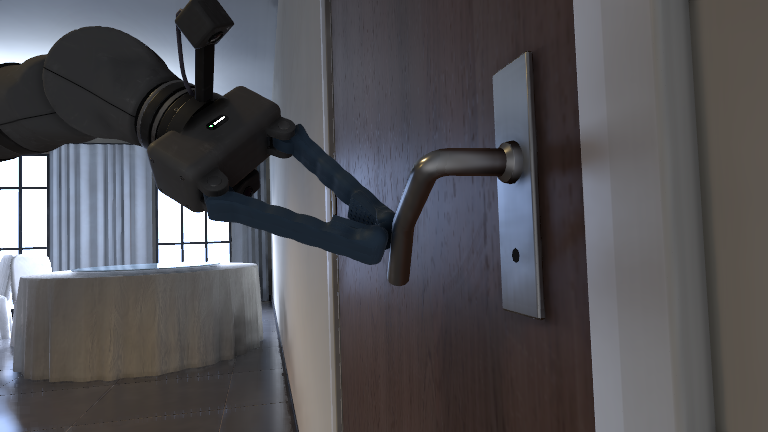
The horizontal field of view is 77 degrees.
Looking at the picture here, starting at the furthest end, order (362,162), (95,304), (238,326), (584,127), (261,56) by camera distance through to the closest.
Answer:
(261,56), (238,326), (95,304), (362,162), (584,127)

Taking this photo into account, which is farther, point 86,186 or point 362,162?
point 86,186

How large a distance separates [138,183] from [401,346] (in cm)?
795.5

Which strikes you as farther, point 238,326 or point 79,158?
point 79,158

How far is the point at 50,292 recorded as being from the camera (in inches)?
142.56

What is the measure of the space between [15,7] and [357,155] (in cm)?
395.2

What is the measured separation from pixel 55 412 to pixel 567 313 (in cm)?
354.3

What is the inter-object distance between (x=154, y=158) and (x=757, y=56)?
32.5cm

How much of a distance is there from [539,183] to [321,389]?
1.175 metres

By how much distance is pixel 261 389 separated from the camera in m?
3.209

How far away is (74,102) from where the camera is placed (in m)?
0.361

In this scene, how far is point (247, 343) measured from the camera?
4.325 metres

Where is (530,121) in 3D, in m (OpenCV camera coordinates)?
(0.081, -0.052, 0.267)

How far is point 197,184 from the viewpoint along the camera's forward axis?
0.329m

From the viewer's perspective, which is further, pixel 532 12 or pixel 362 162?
pixel 362 162

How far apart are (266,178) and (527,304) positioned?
811.4 cm

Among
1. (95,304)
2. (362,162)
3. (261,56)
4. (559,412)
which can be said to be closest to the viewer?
(559,412)

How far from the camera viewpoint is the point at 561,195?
247 mm

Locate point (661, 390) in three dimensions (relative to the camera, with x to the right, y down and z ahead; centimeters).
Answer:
(9.6, 6.1, 16.7)

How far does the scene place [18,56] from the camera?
14.080ft

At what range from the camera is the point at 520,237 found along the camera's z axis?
0.278m

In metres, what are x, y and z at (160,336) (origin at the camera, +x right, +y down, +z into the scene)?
(-1.696, 0.915, 3.659)

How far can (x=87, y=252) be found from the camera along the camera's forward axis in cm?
730.1
